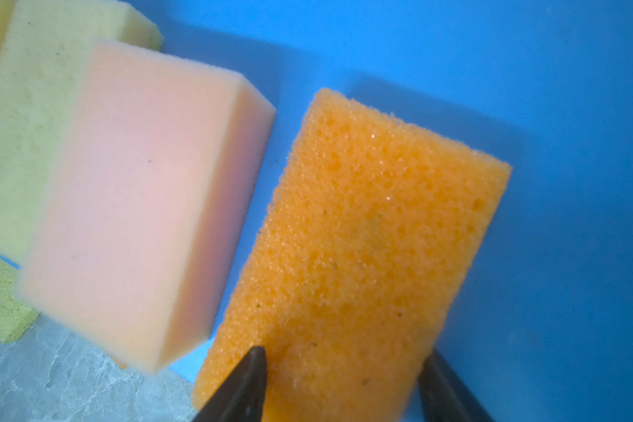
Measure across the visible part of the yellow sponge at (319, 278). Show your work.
Real size ≈ 6.4 cm
Endpoints: (252, 250), (441, 328)
Size in the image = √((441 - 252)² + (328 - 250)²) = 204 px
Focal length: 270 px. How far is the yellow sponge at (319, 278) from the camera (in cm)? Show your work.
Depth = focal length · real size / size in the image = 270 · 6.4 / 204 = 8.5 cm
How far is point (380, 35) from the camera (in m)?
0.112
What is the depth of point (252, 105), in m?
0.103
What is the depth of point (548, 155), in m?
0.097
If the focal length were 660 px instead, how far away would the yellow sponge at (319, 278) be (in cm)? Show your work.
Depth = focal length · real size / size in the image = 660 · 6.4 / 204 = 20.7 cm
